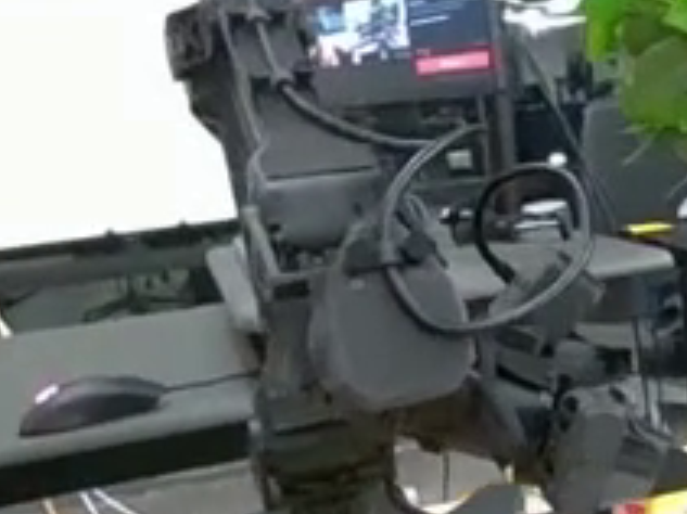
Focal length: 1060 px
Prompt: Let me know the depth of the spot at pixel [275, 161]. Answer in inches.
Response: 21.8in

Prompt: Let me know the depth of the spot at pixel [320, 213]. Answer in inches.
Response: 20.8in

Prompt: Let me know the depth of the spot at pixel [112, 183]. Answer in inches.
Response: 139.4in

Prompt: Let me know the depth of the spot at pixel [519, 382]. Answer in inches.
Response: 20.2in

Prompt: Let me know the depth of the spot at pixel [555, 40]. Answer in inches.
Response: 134.8in

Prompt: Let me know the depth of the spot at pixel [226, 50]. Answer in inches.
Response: 25.1in

